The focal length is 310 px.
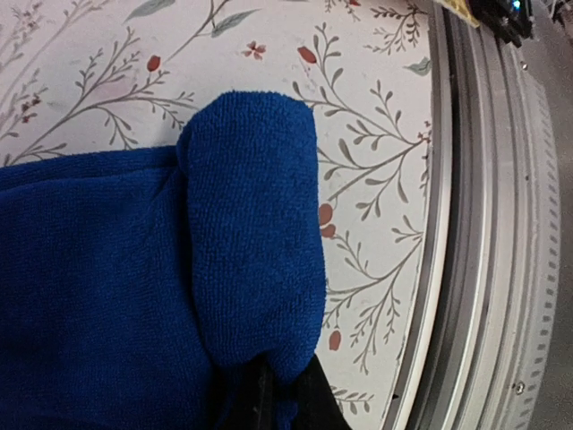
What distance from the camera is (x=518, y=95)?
0.195 metres

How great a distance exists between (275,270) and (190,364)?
0.138 feet

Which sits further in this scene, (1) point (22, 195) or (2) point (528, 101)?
(2) point (528, 101)

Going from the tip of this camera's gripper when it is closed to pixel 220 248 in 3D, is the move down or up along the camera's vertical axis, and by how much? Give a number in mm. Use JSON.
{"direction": "up", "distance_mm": 42}

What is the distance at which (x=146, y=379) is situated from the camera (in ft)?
0.270

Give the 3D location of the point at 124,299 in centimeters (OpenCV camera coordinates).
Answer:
(-5.1, 2.8, 8.5)

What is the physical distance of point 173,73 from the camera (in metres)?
0.111

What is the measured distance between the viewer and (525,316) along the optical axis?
159mm

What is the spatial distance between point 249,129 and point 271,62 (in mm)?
65

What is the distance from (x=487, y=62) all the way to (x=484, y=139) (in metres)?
0.082

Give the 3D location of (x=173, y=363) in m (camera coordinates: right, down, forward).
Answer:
(-0.035, 0.048, 0.084)

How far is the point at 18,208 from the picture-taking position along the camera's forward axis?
74mm

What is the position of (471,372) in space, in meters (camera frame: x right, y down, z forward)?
(0.110, 0.095, 0.139)

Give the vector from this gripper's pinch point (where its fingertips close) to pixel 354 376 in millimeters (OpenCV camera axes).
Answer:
(30, 20, 23)

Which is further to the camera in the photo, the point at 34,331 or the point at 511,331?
the point at 511,331

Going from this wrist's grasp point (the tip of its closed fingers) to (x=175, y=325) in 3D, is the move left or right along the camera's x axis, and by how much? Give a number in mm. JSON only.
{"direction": "left", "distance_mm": 34}

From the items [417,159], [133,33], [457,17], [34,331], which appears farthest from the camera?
[457,17]

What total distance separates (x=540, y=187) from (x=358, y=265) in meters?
0.188

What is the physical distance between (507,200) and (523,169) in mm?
40

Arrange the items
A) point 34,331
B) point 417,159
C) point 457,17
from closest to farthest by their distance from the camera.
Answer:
point 34,331 < point 417,159 < point 457,17

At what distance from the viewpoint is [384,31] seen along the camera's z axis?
5.99 inches

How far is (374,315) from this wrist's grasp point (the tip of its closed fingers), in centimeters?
5.0

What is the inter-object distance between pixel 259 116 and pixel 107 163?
0.185ft

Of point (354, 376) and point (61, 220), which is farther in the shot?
point (354, 376)

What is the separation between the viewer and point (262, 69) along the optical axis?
123mm

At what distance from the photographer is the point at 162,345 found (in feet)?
0.277

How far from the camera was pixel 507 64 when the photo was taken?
0.199 meters
